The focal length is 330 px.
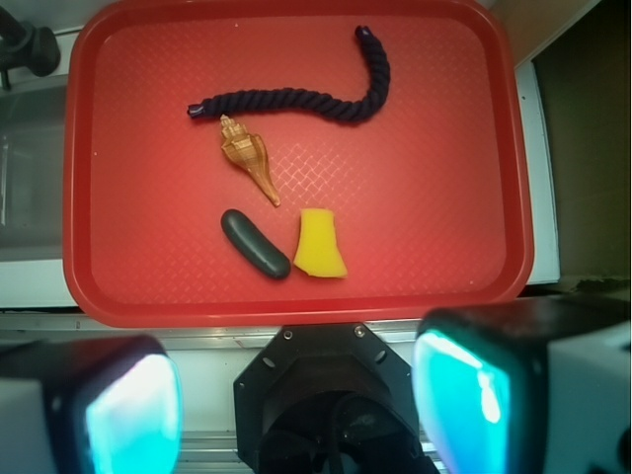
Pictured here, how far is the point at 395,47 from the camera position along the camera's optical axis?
0.296m

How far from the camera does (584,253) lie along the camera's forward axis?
0.890 ft

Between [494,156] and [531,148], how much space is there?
1.81 inches

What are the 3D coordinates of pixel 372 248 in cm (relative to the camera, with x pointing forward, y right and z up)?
(28.4, 6.3, -0.6)

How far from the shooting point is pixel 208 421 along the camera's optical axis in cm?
28.2

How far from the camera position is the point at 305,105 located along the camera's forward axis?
0.284 meters

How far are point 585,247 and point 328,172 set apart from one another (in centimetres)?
23.8

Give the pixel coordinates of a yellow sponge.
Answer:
[320,243]

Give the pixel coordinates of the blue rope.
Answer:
(307, 94)

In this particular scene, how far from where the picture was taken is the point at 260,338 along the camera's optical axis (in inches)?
11.14

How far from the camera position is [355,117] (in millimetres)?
282

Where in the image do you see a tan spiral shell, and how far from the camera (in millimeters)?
(247,158), 273 millimeters

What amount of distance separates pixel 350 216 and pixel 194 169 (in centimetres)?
14.4

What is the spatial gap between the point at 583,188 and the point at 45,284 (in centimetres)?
49.8

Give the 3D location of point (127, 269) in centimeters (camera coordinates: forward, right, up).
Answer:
(28.0, -15.1, -2.4)

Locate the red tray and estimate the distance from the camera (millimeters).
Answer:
(454,228), 288 millimeters

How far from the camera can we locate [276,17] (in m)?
0.295

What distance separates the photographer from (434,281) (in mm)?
284
